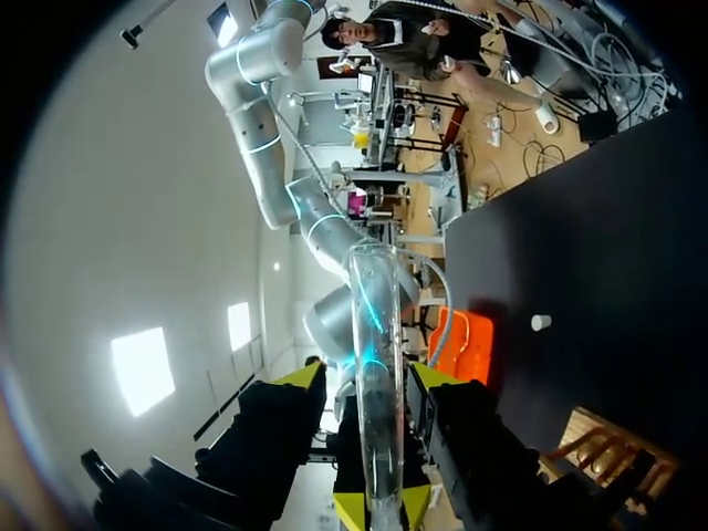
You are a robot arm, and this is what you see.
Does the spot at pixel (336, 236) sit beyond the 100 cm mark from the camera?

no

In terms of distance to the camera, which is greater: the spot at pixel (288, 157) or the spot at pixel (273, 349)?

the spot at pixel (288, 157)

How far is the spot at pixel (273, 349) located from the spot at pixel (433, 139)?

427 cm

